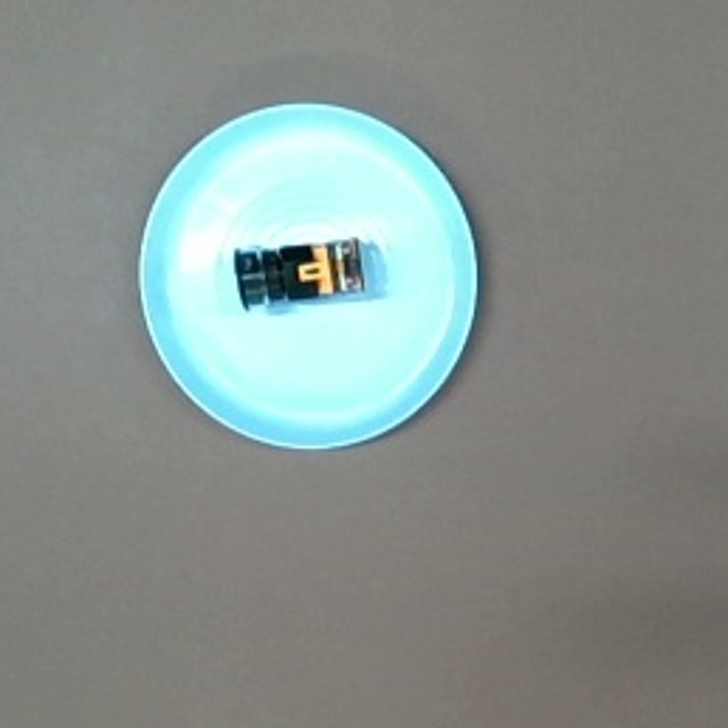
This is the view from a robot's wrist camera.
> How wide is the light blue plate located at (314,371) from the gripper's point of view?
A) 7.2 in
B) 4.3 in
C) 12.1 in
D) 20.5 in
A)
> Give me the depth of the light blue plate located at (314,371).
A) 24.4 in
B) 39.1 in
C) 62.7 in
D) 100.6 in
A)
